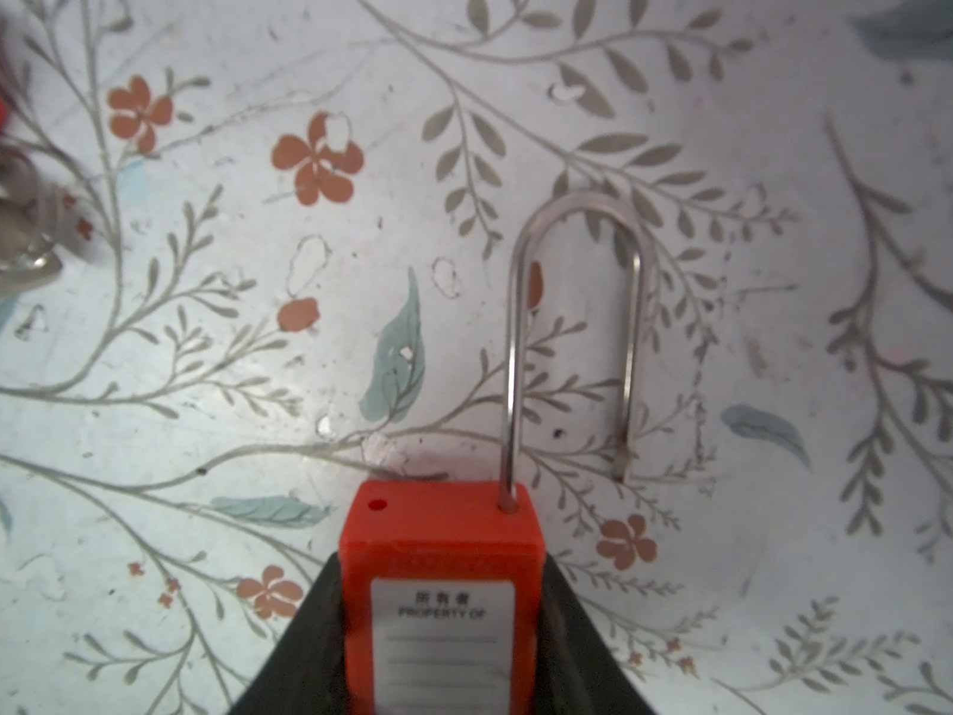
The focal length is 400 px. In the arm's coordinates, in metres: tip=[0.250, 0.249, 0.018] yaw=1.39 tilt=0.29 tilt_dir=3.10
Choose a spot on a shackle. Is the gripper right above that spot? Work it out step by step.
Shackle: pixel (574, 202)
Spot straight below the gripper: (437, 574)
Error right in the picture ~ 0.027 m
Error up in the picture ~ 0.079 m
Picture right, in the arm's axes = (cos(yaw), sin(yaw)) = (cos(1.39), sin(1.39)) = (0.180, 0.984)
Picture up, in the arm's axes = (-sin(yaw), cos(yaw)) = (-0.984, 0.180)
Move = error right * picture right + error up * picture up = 0.027 * (0.180, 0.984) + 0.079 * (-0.984, 0.180) = (-0.073, 0.041) m
New position = tip + move = (0.250, 0.249) + (-0.073, 0.041) = (0.177, 0.290) m
Length of the move = sqrt((-0.073)**2 + 0.041**2) = 0.084 m
Lined up (within 0.02 m)? 0.084 >= 0.02, so no
